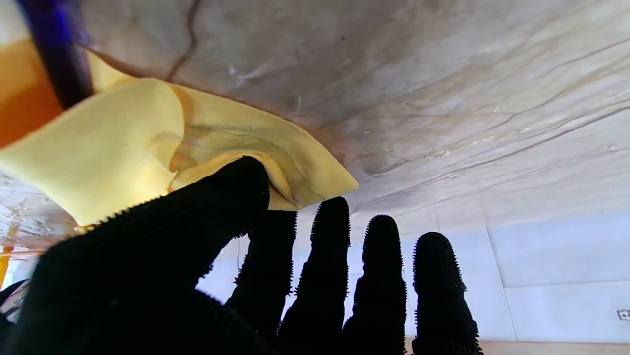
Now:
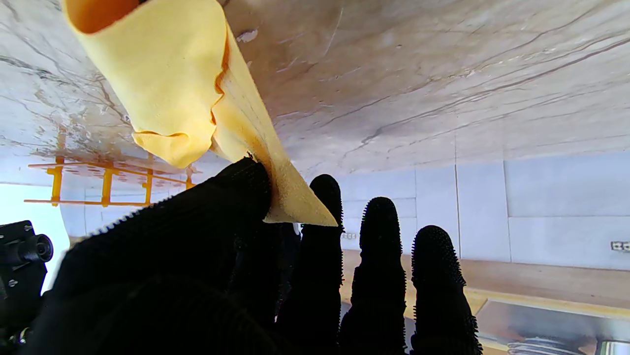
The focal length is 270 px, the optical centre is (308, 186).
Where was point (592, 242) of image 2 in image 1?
[597, 313]
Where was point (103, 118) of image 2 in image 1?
[48, 207]
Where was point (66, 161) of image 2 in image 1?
[14, 250]
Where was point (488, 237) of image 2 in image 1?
[487, 312]
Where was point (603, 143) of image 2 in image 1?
[582, 207]
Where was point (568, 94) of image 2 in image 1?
[545, 167]
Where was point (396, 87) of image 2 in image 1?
[370, 168]
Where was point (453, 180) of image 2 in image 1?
hidden
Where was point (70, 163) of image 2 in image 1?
[19, 252]
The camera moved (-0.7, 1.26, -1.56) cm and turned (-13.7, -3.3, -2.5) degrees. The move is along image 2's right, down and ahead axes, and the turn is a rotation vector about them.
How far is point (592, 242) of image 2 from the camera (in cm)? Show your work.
Same point in image 1: (597, 313)
Lens distortion: too large to triangulate
Estimated depth: about 25.3 cm
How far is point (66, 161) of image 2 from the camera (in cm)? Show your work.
Same point in image 1: (14, 250)
Lens distortion: too large to triangulate
Estimated depth: about 32.5 cm
